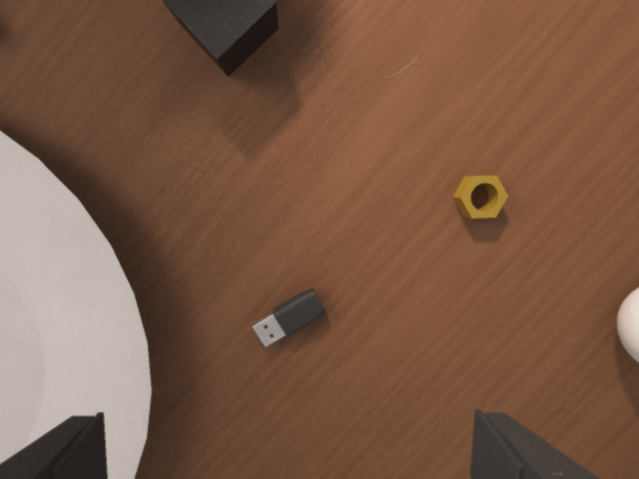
What depth would a depth sensor at the camera report for the block located at (227,27)?
Answer:
16.8 centimetres
camera to the nut located at (492,201) distance pls
Answer:
21.0 centimetres
Which one is deeper in the image, the spot at pixel (57,194) or the spot at pixel (619,421)?
Answer:
the spot at pixel (619,421)
Checking: how far is the plug located at (290,317) from my camera right now?
Answer:
20.8 centimetres
